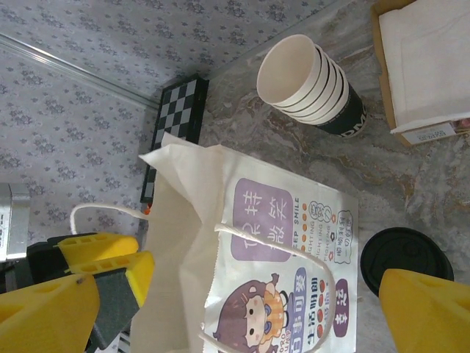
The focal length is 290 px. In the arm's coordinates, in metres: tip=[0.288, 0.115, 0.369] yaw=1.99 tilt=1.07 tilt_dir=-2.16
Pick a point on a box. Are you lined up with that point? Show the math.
Box: at (441, 130)
Going straight down, the gripper lands at: (454, 287)
Offset right in the image ≈ 0.039 m (measured in the arm's xy plane; from this camera angle, the point appears left of the landing spot)
Offset up in the image ≈ 0.175 m
Image right, in the arm's axes = (cos(yaw), sin(yaw)) = (cos(1.99), sin(1.99)) = (-0.407, 0.913)
Image up, in the arm's axes = (-sin(yaw), cos(yaw)) = (-0.913, -0.407)
Move = offset right * image right + offset up * image up = 0.039 * (-0.407, 0.913) + 0.175 * (-0.913, -0.407) = (-0.176, -0.036) m
Target = tip + move = (0.288, 0.115) + (-0.176, -0.036) = (0.112, 0.079) m
Length of the move = sqrt((-0.176)^2 + (-0.036)^2) = 0.180 m
Lined up (within 0.02 m)? 0.180 >= 0.02, so no
